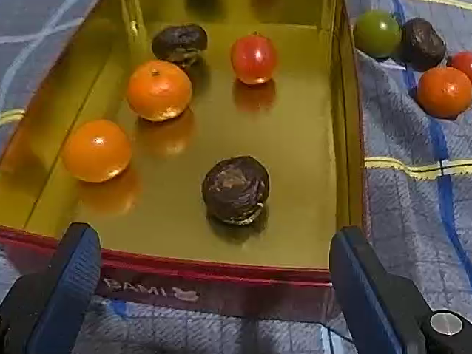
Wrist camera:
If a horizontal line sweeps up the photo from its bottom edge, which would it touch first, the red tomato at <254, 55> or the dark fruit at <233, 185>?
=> the dark fruit
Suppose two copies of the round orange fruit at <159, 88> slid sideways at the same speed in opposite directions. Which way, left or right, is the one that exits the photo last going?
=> right
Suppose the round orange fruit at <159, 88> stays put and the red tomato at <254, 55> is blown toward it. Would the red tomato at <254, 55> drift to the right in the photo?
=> no
